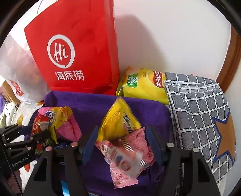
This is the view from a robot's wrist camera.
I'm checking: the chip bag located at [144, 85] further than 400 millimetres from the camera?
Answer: no
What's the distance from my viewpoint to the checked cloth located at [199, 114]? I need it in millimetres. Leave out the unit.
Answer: 179
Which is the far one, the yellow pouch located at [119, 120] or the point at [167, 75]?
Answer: point at [167, 75]
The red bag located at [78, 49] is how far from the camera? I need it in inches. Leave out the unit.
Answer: 5.4
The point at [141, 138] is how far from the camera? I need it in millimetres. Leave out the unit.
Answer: 139
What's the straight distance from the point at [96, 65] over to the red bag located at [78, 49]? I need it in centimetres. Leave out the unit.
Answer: 4.9
